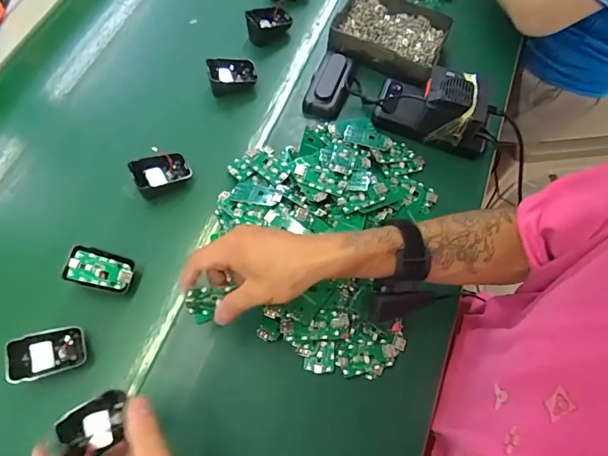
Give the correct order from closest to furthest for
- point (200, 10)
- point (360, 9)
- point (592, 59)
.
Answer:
point (360, 9) → point (592, 59) → point (200, 10)

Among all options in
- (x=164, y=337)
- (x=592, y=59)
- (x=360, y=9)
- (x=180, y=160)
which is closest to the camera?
(x=164, y=337)

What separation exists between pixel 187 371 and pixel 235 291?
15.2 cm

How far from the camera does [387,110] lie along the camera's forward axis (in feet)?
1.899

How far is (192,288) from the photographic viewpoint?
15.82 inches

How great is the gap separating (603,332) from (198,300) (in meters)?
0.322

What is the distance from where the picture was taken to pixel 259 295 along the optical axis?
38.4cm

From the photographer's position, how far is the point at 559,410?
27.7 cm

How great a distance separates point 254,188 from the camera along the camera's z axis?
1.742ft

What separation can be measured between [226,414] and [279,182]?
0.926ft

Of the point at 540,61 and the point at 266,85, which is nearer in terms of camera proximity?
the point at 266,85

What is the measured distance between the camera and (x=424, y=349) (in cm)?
56.7

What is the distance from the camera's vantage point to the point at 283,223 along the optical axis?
501 millimetres

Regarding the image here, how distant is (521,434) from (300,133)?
1.396ft

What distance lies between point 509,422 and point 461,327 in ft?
0.744

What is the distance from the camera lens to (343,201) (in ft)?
1.698

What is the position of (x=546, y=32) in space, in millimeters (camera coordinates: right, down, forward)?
(370, -298, 647)

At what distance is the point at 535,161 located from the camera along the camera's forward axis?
0.936 metres

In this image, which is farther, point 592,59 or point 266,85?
point 592,59

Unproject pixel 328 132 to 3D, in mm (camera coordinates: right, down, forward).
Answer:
(33, -129, 575)

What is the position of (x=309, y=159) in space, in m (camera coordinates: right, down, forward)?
(0.006, -0.087, 0.537)

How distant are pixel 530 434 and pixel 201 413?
1.115 ft

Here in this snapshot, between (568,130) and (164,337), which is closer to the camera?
(164,337)
